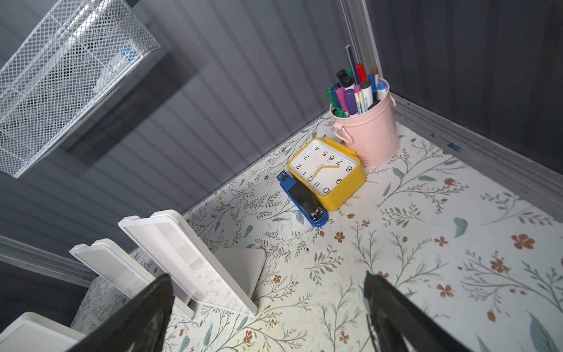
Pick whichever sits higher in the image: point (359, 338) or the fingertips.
The fingertips.

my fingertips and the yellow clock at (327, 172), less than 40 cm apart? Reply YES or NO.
YES.

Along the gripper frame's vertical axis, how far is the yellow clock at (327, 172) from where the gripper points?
8.5 cm down.

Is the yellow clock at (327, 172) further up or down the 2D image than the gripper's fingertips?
Up.

